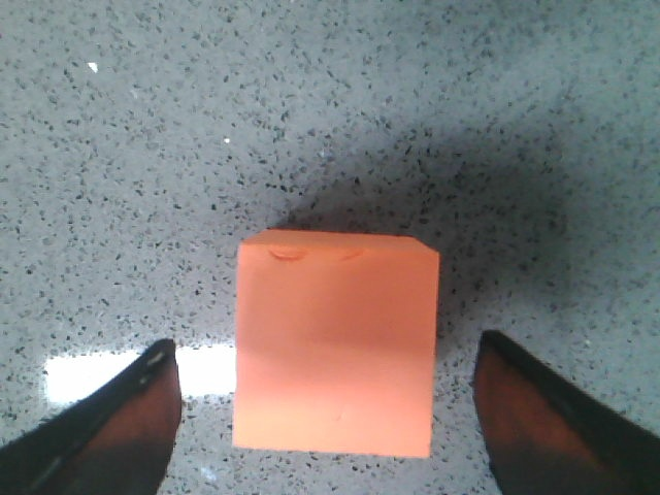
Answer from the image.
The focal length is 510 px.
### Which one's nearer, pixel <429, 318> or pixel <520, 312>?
Pixel <429, 318>

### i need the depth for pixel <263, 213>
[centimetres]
21.1 centimetres

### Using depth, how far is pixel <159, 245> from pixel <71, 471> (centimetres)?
15.0 centimetres

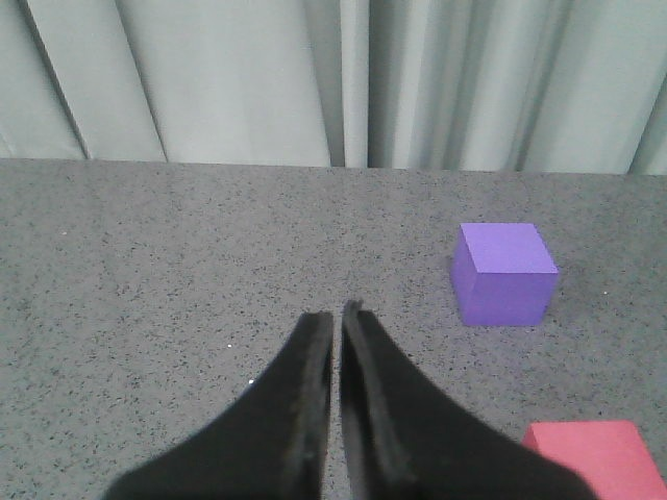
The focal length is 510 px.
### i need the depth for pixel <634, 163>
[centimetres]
61.0 centimetres

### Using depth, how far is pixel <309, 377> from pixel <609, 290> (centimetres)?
44.1 centimetres

